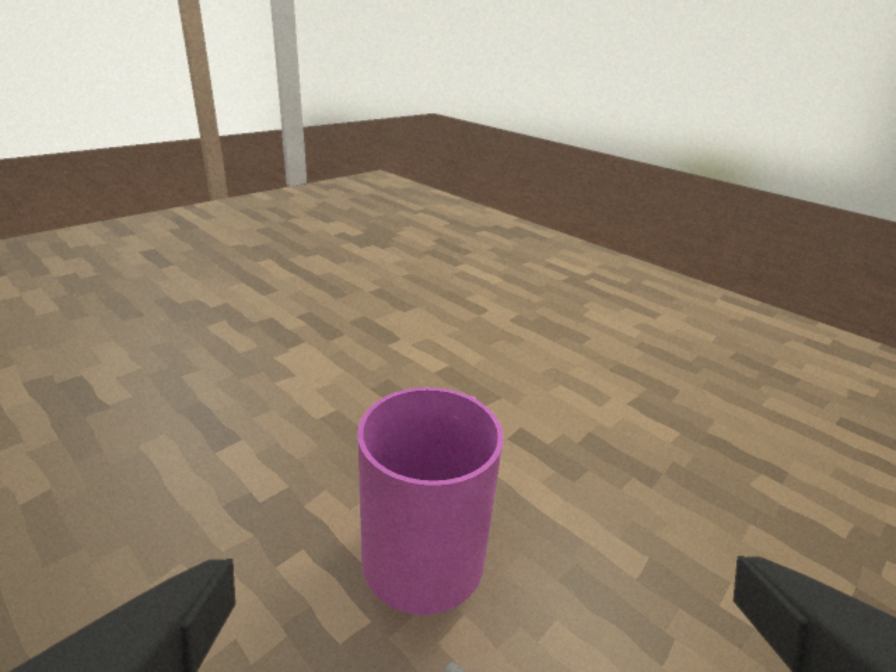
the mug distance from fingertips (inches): 7.4
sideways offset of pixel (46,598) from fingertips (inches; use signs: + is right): -9.7
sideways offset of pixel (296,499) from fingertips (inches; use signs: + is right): -4.6
